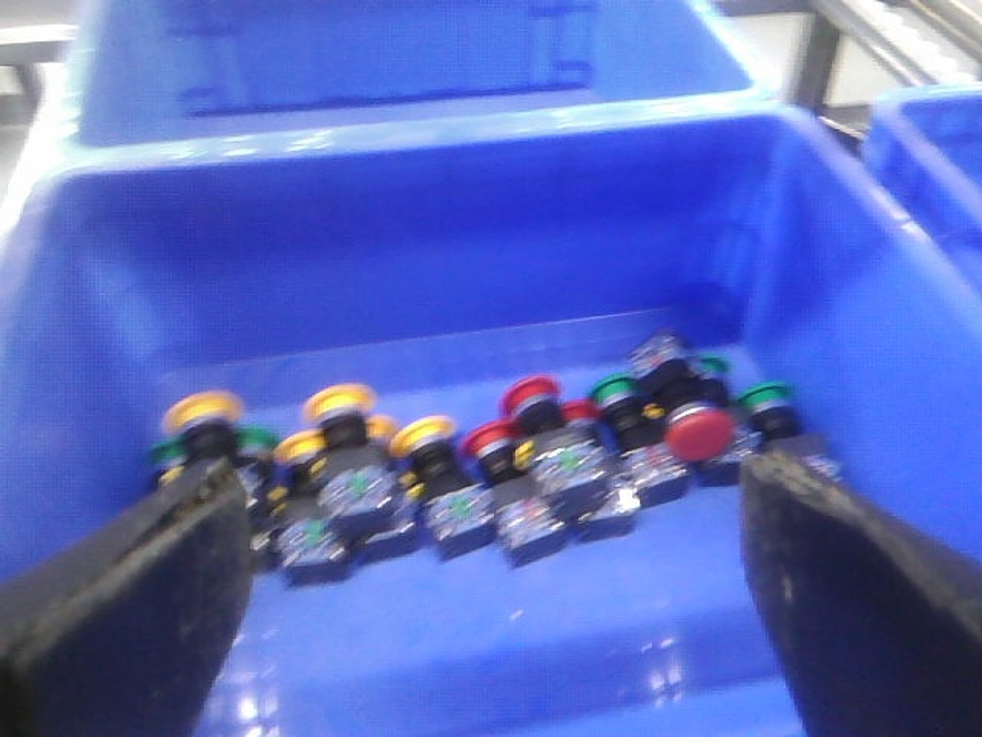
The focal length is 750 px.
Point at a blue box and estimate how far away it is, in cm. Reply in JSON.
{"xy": [164, 69], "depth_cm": 63.1}
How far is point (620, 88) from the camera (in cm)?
67.2
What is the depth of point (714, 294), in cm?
53.7
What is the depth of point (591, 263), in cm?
50.3
